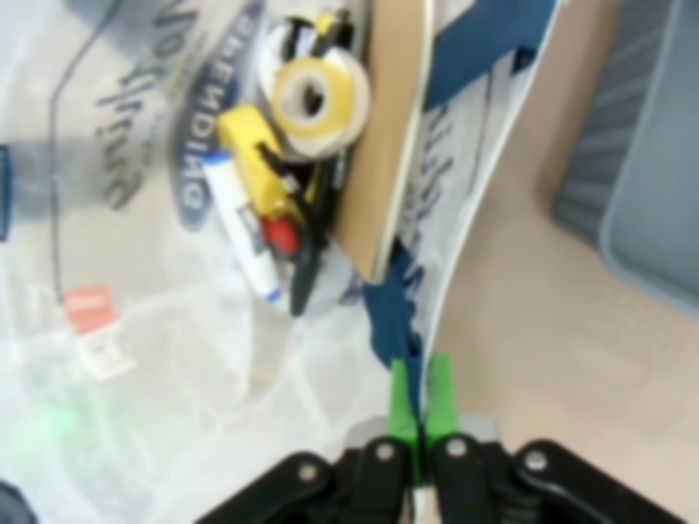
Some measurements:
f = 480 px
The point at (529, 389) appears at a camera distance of 379 mm.
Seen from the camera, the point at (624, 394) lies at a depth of 373 mm.
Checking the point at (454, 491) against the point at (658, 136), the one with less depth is the point at (454, 491).
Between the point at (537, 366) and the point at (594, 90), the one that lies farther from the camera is the point at (537, 366).
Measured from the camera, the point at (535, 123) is 336 mm away.
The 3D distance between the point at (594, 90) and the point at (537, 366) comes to 233 mm.
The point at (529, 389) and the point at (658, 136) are 237 mm apart.
